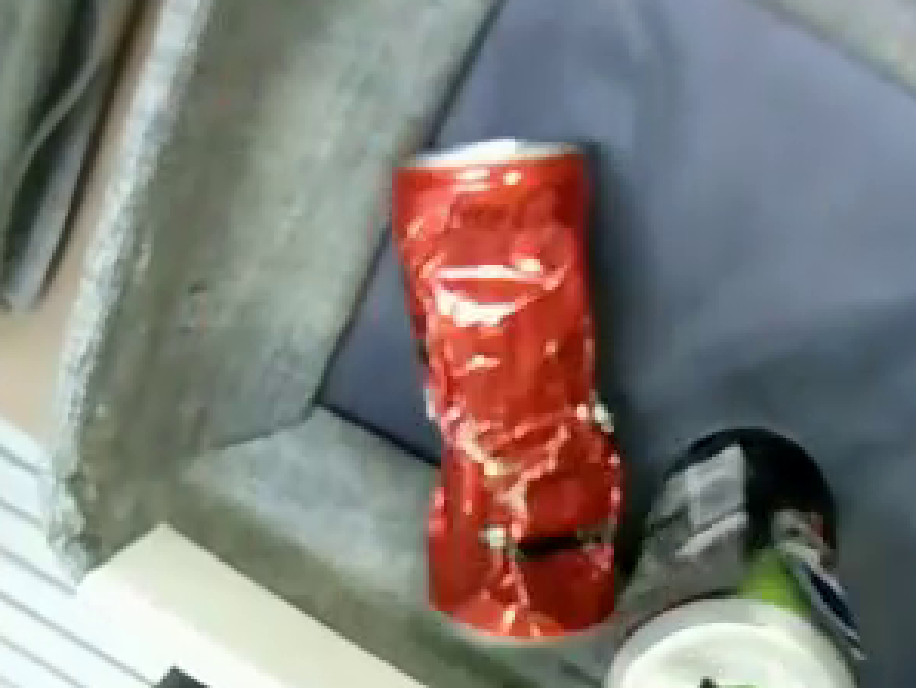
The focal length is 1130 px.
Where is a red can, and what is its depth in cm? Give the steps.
Pixel: (485, 214)
Opposite edges: (486, 143), (536, 637)
Size in pixels = sqrt((536 - 486)^2 + (637 - 143)^2) = 497 px
Physical size ≈ 12.4 cm
Distance from the camera = focal length * physical size / size in pixels = 1130 * 12.4 / 497 = 28.2 cm
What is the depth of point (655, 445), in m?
0.309
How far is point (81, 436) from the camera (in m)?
0.256
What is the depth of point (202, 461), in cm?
32.9
